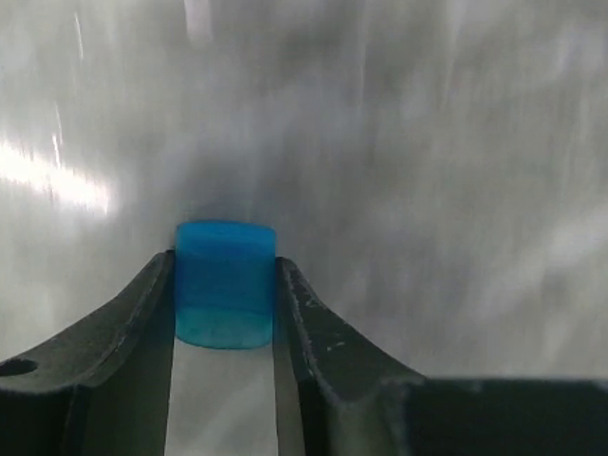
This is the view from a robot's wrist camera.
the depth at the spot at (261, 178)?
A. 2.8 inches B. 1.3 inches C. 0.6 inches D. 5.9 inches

D. 5.9 inches

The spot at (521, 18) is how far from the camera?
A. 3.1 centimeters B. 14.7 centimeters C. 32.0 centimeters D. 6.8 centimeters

B. 14.7 centimeters

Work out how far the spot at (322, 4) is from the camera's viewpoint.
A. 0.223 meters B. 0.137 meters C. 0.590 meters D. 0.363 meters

B. 0.137 meters

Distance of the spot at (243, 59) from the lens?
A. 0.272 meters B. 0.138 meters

B. 0.138 meters

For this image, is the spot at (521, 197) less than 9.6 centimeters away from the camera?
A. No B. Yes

A. No

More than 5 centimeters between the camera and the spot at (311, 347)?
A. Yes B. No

A. Yes

